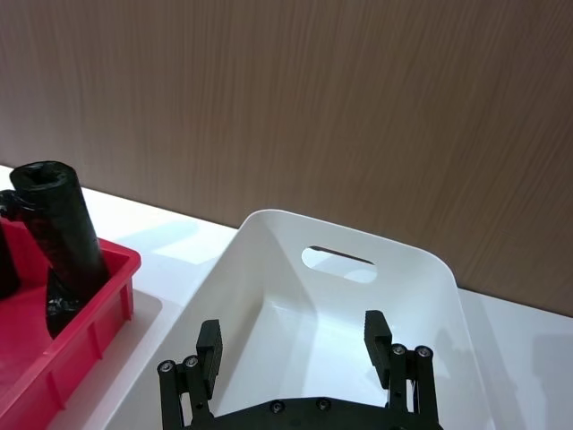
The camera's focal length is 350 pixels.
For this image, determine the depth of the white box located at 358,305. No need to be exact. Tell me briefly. The camera is 15 in from the white box located at 358,305.
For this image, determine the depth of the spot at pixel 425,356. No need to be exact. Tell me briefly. The camera is 5 in from the spot at pixel 425,356.
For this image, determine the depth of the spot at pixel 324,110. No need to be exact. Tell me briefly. The camera is 16 in from the spot at pixel 324,110.
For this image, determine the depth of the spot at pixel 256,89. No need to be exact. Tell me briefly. The camera is 16 in from the spot at pixel 256,89.
